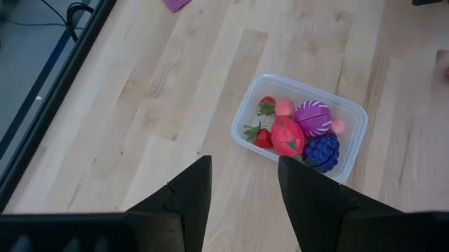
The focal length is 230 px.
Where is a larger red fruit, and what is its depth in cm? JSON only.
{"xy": [287, 135], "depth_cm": 32.0}
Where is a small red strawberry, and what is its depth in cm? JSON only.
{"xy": [267, 103], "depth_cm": 37.8}
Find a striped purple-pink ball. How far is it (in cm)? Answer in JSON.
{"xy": [312, 116], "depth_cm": 32.7}
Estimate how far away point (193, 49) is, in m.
0.439
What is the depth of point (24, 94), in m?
1.516
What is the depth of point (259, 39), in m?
0.428
